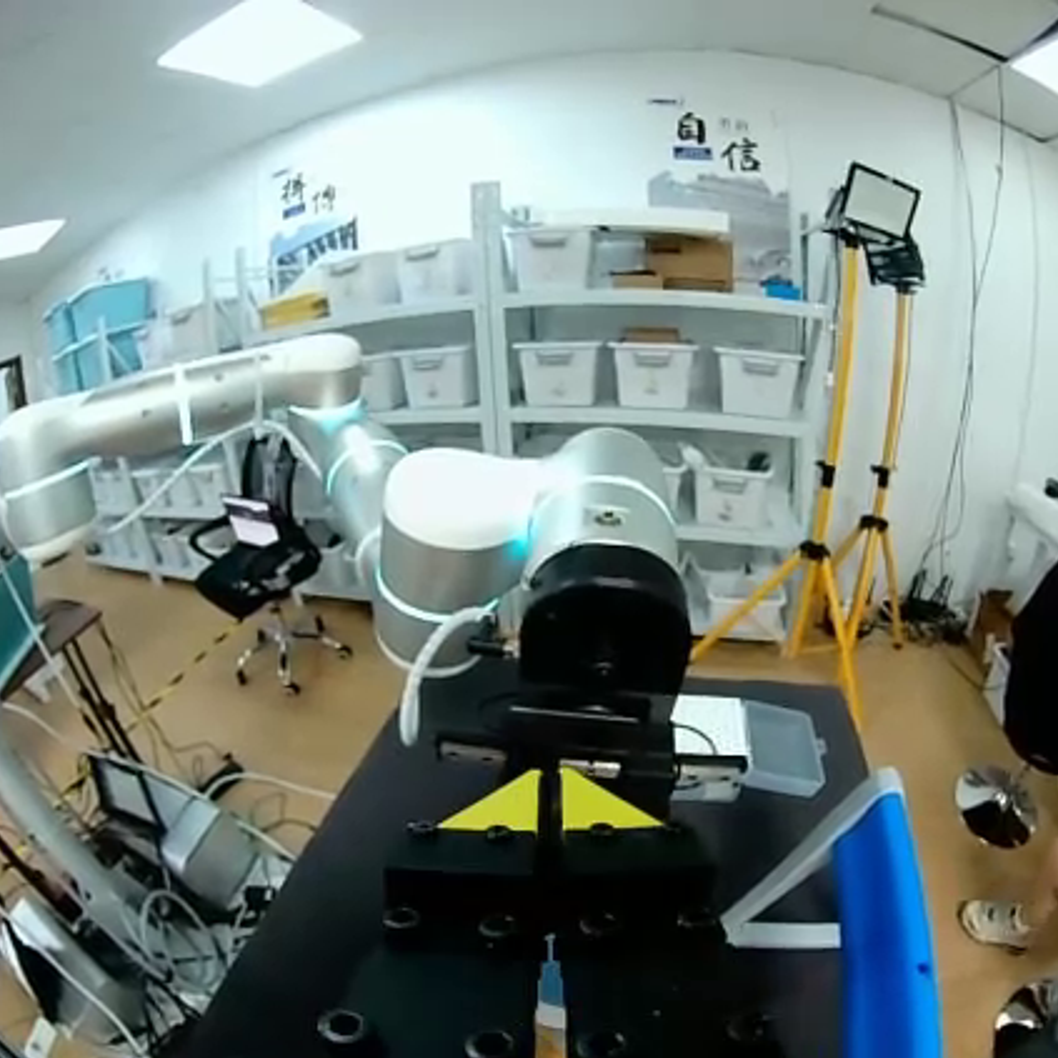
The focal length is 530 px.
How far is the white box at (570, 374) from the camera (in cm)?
182.2
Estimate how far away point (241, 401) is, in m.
0.53
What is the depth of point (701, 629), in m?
2.05
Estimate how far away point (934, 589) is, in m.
2.19
